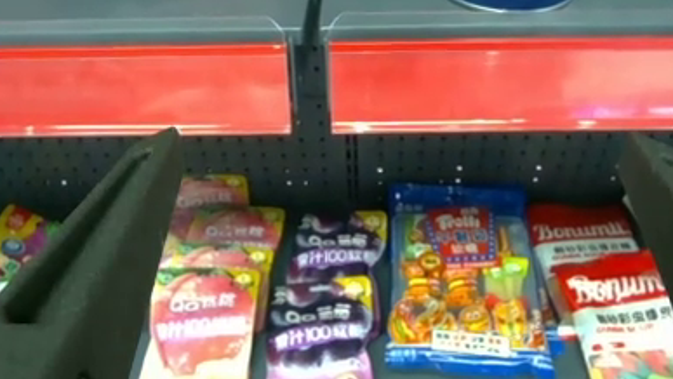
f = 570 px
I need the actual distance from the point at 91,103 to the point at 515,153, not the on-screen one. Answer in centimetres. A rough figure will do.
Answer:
51 centimetres.
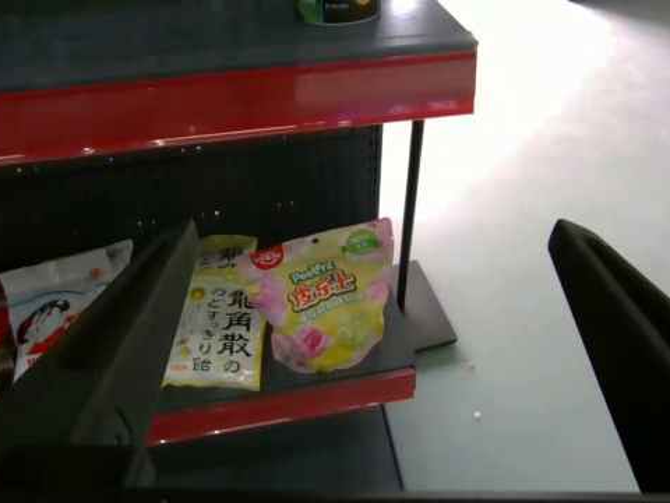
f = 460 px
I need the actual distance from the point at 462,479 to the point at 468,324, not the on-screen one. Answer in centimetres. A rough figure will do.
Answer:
38 centimetres.
